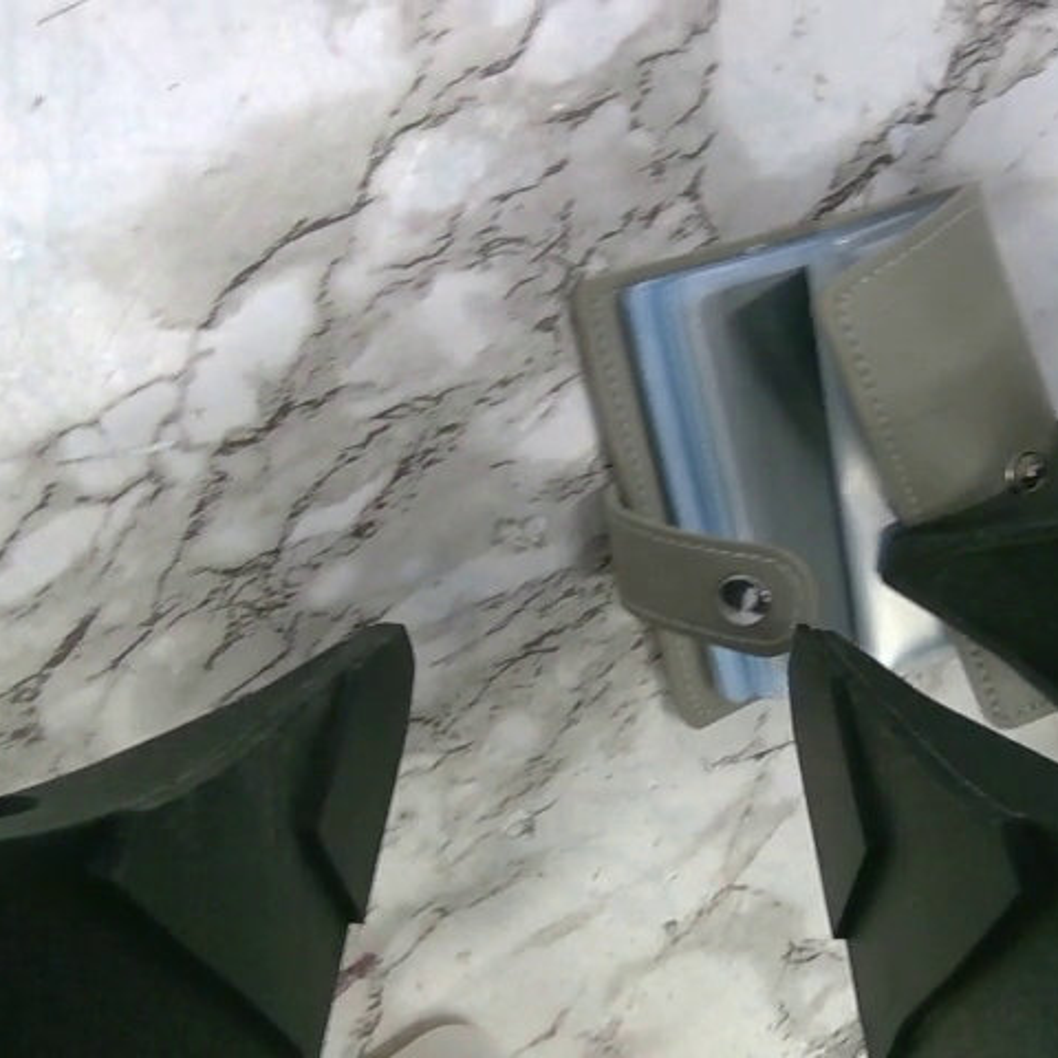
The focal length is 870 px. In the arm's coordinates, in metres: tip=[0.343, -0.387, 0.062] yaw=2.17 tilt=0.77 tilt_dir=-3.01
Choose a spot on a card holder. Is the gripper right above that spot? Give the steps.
Card holder: pixel (810, 386)
Where the gripper would land: (530, 592)
Offset right in the image ≈ 0.051 m
Offset up in the image ≈ 0.044 m
Image right, in the arm's axes = (cos(yaw), sin(yaw)) = (cos(2.17), sin(2.17)) = (-0.564, 0.826)
Image up, in the arm's axes = (-sin(yaw), cos(yaw)) = (-0.826, -0.564)
Move = offset right × image right + offset up × image up = 0.051 × (-0.564, 0.826) + 0.044 × (-0.826, -0.564) = (-0.065, 0.017) m
Target = tip + move = (0.343, -0.387) + (-0.065, 0.017) = (0.278, -0.370) m
Distance to move = √((-0.065)² + 0.017²) = 0.067 m
Lined up (within 0.02 m)? 0.067 ≥ 0.02, so no
